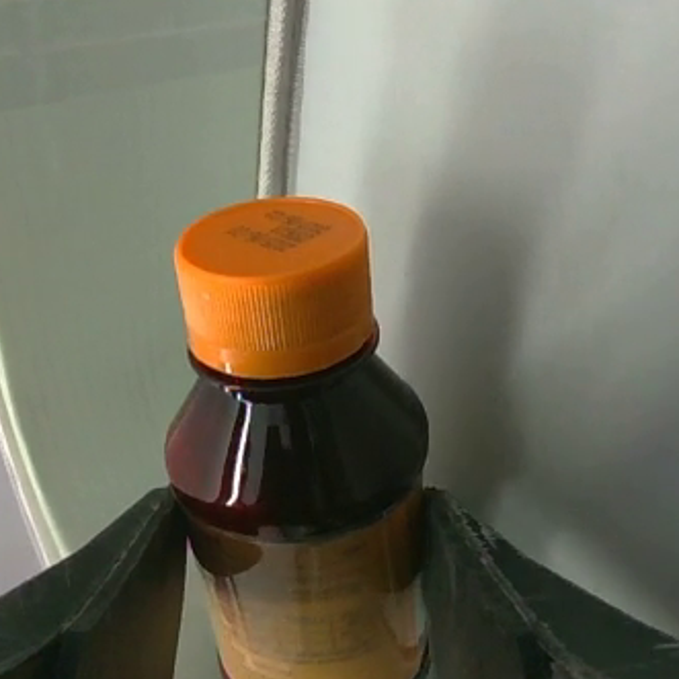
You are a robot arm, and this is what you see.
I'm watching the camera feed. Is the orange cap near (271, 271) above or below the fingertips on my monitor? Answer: Above
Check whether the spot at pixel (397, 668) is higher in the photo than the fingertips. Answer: No
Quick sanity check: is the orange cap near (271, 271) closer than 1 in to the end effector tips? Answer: No
